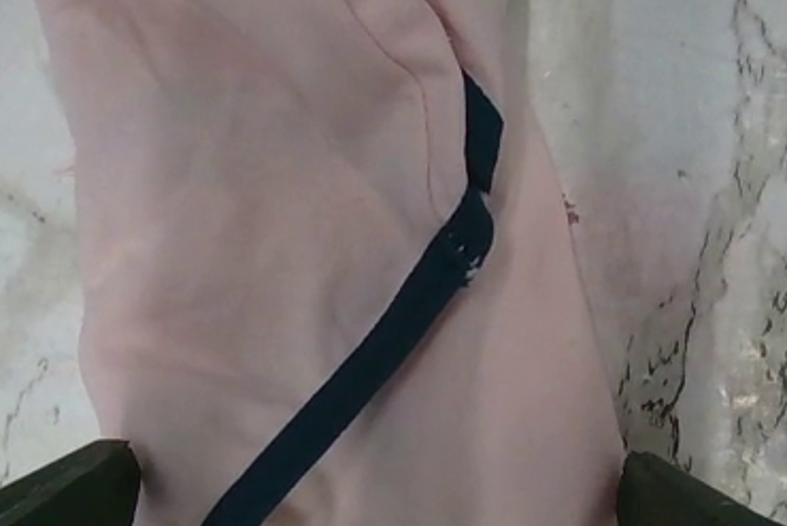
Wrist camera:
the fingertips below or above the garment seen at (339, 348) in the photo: Below.
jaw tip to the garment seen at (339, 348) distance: 2.3 cm.
